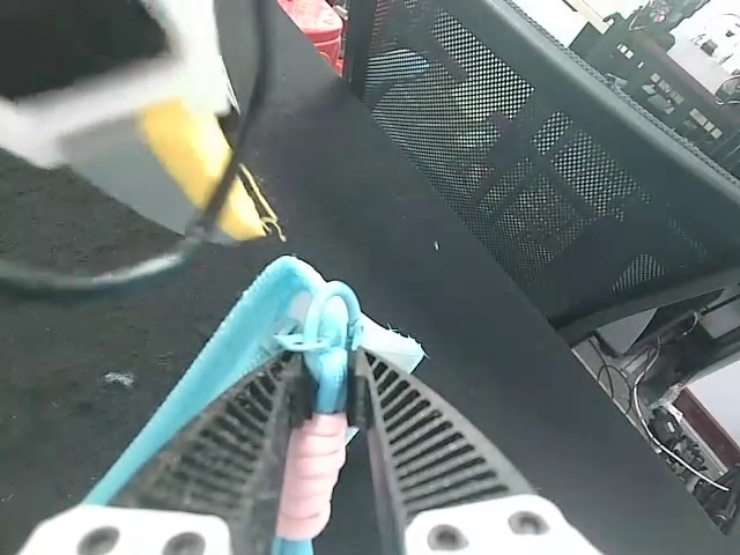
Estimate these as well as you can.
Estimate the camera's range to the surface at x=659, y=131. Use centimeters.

38.3 centimeters

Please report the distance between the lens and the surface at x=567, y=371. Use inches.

18.9 inches

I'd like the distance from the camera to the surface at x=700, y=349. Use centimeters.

149.5 centimeters

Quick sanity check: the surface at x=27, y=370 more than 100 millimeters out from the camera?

yes

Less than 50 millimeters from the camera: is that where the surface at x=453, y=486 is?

no

